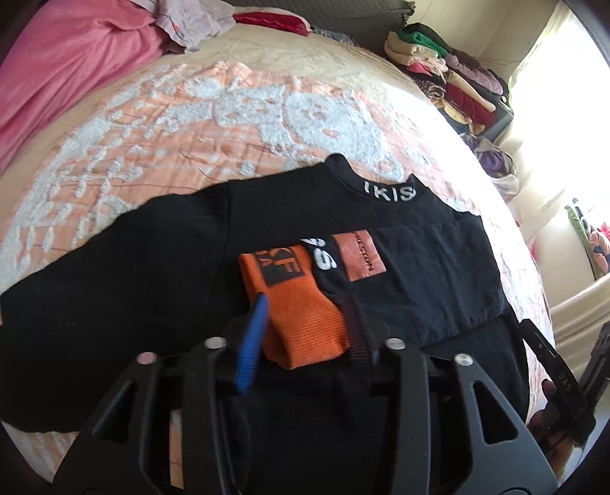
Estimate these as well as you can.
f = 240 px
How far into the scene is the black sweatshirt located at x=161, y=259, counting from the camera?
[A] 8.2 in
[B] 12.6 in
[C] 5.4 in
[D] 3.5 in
[C] 5.4 in
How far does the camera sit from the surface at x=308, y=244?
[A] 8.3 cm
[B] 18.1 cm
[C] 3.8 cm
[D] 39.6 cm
[B] 18.1 cm
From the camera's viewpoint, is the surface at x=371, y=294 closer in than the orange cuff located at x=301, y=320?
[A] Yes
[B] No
[B] No
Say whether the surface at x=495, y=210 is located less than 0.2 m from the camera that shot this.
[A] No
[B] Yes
[A] No
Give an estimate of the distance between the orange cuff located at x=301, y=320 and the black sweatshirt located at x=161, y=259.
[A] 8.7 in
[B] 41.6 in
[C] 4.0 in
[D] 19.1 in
[C] 4.0 in
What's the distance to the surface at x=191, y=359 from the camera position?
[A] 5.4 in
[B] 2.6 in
[B] 2.6 in
